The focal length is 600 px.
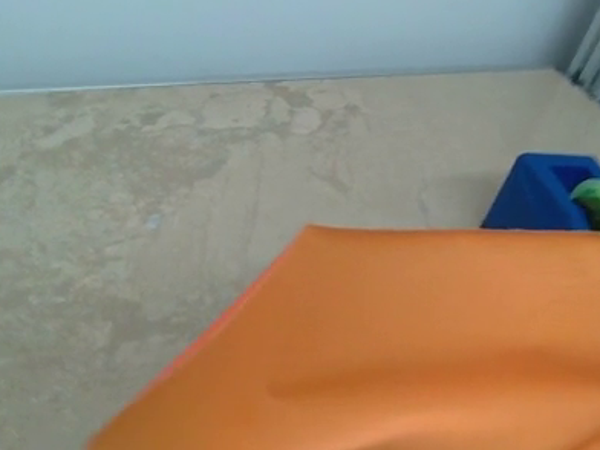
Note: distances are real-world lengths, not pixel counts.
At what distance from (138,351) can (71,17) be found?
0.320m

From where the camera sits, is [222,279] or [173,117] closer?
[222,279]

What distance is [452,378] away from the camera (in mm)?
104

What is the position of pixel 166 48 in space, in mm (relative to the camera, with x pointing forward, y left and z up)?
(544, 118, 155)

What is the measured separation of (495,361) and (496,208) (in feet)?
1.012

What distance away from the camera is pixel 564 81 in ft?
2.125

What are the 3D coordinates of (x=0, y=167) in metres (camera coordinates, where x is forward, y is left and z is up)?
(0.379, 0.187, 0.035)

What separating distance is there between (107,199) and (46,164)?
52 mm

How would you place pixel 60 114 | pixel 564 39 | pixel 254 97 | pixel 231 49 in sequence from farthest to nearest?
pixel 564 39 → pixel 231 49 → pixel 254 97 → pixel 60 114

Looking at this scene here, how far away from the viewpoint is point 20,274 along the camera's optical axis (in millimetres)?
318

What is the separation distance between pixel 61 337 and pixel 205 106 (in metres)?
0.239

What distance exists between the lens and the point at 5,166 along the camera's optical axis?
1.250 feet

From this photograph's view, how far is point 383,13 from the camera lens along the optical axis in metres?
0.613

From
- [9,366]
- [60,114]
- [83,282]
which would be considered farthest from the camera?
[60,114]

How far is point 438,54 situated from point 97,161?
426 millimetres

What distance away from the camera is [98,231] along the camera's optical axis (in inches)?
13.86

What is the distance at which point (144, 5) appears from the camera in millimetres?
510

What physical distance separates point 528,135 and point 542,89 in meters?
0.109

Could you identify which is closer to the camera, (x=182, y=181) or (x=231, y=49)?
(x=182, y=181)

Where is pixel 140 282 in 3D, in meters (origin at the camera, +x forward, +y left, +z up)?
(0.329, 0.088, -0.032)

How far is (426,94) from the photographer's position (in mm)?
563

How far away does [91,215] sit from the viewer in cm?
36.2

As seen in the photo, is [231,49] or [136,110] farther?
[231,49]
